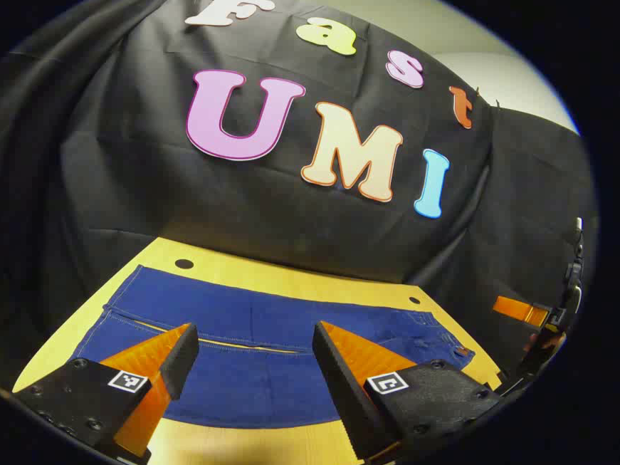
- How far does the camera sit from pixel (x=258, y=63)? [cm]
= 47.8
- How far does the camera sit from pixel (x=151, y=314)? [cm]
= 30.9
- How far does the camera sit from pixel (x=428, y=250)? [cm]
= 90.6
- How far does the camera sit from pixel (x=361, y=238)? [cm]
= 76.9
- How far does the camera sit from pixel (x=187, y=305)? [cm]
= 37.8
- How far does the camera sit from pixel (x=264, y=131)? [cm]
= 55.5
